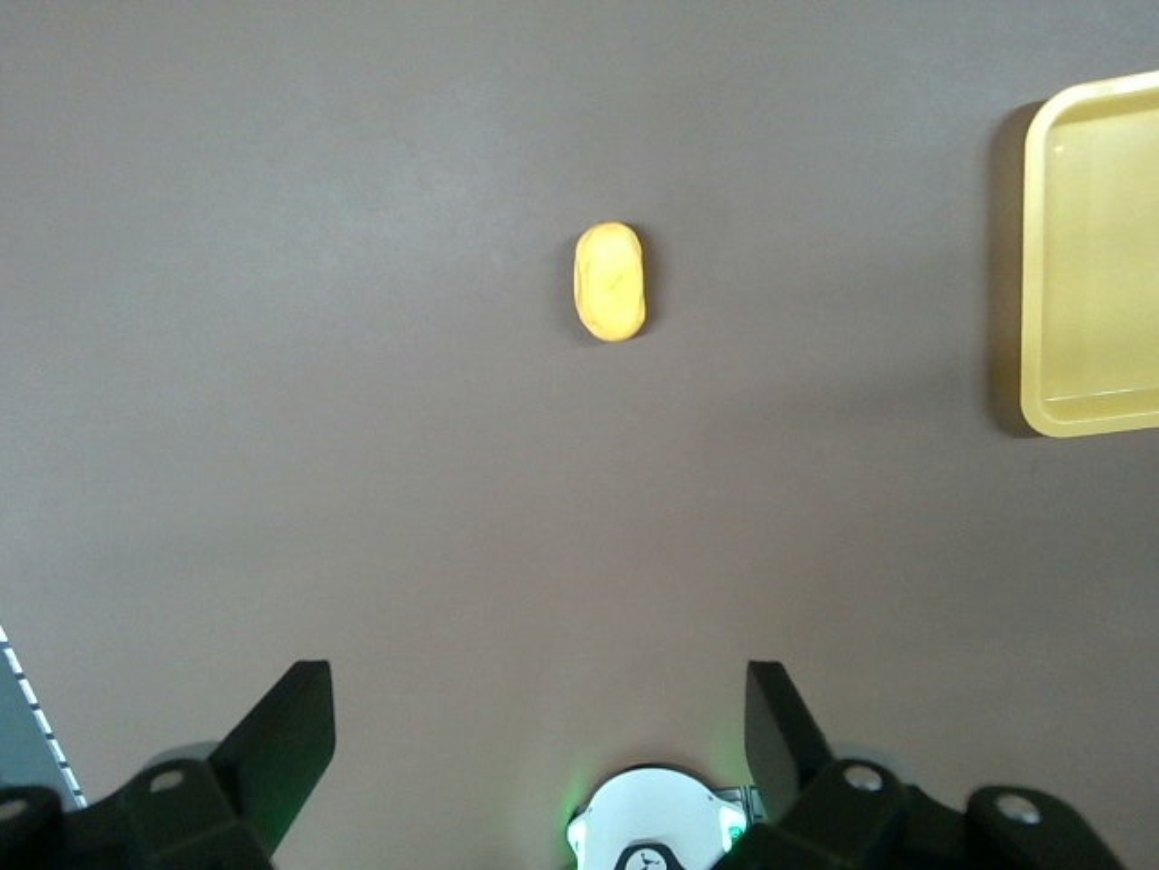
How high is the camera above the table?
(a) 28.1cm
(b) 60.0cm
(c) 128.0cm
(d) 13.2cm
(b)
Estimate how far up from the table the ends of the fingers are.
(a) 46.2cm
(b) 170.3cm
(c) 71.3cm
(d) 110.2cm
(a)
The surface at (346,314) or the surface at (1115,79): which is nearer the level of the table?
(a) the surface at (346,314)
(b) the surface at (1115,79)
(a)
